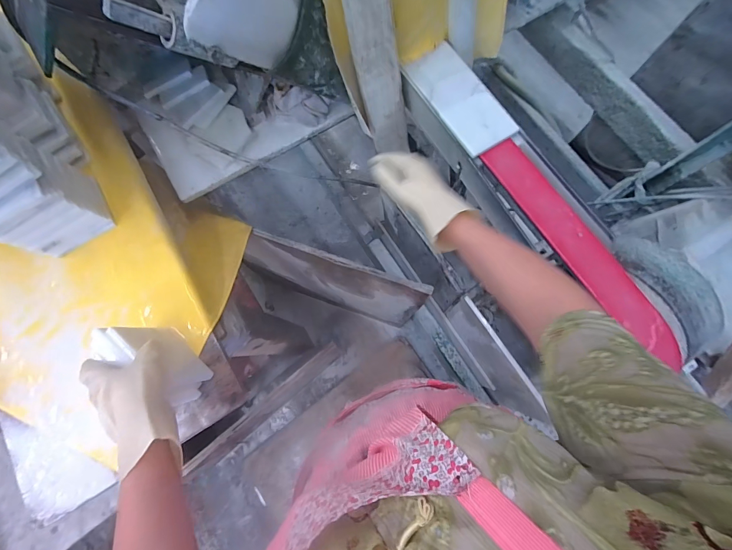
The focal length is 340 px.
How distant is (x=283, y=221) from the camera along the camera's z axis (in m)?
1.38

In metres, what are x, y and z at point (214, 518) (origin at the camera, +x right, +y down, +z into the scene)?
(-0.514, 0.823, 1.137)

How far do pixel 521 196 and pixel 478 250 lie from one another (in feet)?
0.77

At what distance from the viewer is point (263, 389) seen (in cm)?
118.8

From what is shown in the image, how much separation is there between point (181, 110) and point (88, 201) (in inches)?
9.53

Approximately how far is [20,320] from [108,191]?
9.05 inches

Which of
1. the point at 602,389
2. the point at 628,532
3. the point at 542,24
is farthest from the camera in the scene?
the point at 542,24

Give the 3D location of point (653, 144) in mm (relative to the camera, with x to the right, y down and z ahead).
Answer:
(785, -357, 918)

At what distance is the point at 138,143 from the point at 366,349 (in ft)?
3.00

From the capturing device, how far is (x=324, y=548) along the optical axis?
22.1cm

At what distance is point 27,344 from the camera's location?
49.2 cm

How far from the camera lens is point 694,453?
16.8 cm

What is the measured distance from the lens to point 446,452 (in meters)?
0.22

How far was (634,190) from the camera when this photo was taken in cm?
86.9

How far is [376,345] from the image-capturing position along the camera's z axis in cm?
124.4

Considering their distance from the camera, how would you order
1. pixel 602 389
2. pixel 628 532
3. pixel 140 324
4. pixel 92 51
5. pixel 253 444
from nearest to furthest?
pixel 628 532
pixel 602 389
pixel 140 324
pixel 92 51
pixel 253 444

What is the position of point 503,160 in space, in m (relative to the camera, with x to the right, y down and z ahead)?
(0.235, -0.196, 0.574)

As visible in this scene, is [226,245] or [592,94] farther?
[592,94]

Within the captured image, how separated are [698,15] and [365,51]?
95.1 cm

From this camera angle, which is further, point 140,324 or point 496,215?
point 496,215

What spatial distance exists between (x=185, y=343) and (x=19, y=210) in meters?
0.26

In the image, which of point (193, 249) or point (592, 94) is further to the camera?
point (592, 94)

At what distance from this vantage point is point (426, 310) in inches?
43.16
